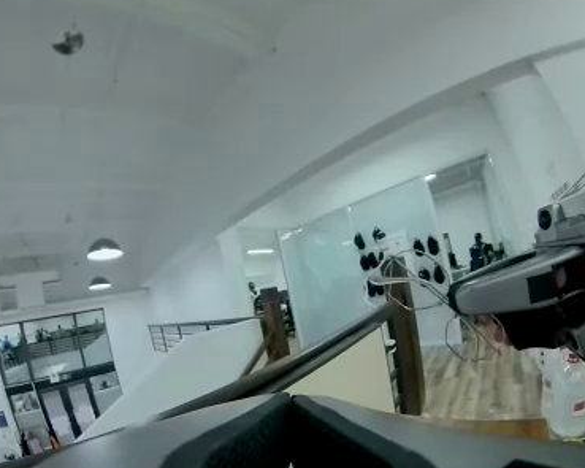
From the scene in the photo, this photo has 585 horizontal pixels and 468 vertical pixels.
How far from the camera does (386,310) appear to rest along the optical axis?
122.8cm

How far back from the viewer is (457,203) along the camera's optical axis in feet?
14.435

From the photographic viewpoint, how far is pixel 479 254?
350.5cm

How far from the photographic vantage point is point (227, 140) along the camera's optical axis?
8.932ft

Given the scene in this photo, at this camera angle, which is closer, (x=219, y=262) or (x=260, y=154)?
(x=260, y=154)

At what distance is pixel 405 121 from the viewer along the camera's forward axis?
4.985ft

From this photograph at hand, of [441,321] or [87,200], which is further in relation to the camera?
[87,200]

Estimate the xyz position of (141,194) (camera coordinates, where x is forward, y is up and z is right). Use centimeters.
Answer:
(406.2, 81.8, -277.4)

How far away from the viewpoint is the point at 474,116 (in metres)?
2.568

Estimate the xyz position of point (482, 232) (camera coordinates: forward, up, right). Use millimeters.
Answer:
(4050, 163, 3726)

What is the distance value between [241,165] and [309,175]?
83.2 centimetres

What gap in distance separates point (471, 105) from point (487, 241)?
2750 millimetres

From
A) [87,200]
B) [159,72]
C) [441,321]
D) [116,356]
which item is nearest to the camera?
[159,72]

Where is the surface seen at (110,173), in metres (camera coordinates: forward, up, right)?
(3.263, 1.054, -2.841)

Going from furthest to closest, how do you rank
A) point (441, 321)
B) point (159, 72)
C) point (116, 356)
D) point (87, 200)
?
point (116, 356)
point (87, 200)
point (441, 321)
point (159, 72)

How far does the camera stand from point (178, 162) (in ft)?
12.188

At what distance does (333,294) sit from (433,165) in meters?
2.564

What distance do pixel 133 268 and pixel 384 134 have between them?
669.0cm

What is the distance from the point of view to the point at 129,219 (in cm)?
461.1

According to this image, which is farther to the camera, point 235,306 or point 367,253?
point 367,253

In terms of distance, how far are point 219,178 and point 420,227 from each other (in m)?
2.725

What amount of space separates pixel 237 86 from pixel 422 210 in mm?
2813

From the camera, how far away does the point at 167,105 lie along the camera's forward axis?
2.634m
